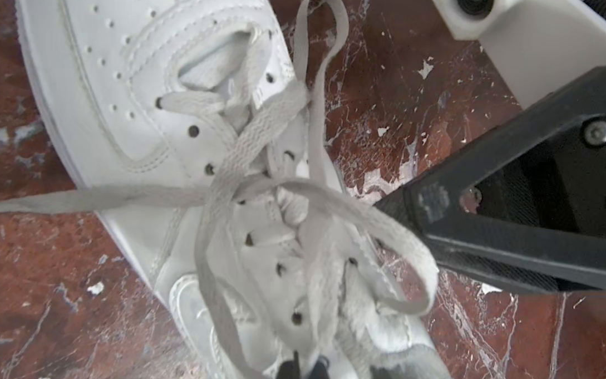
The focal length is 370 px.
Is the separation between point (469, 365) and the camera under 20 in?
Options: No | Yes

Yes

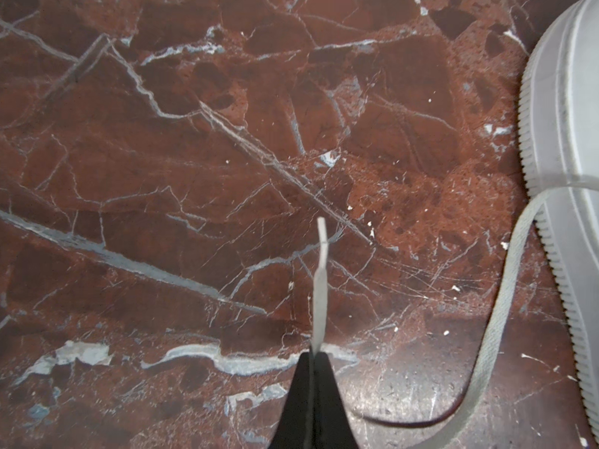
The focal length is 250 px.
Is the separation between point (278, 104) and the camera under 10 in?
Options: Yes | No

Yes

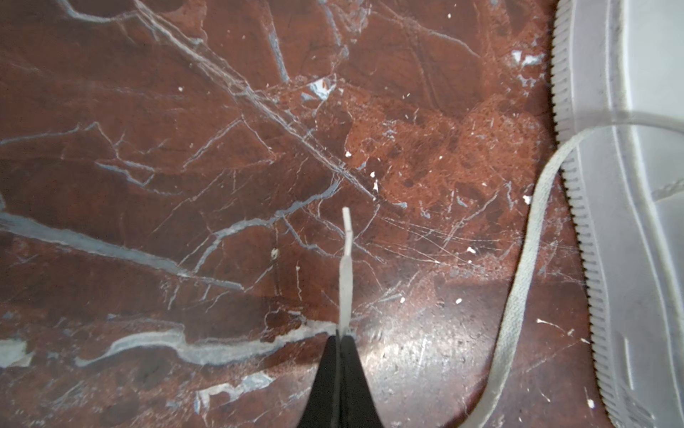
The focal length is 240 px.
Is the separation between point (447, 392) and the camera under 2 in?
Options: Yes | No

No

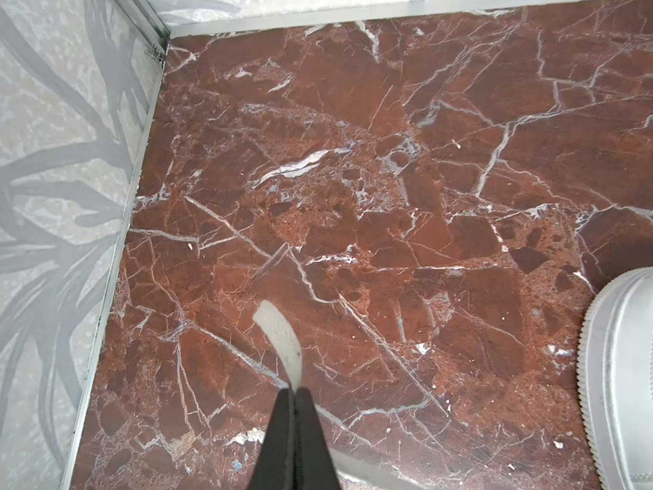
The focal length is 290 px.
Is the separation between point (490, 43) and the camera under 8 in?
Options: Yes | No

No

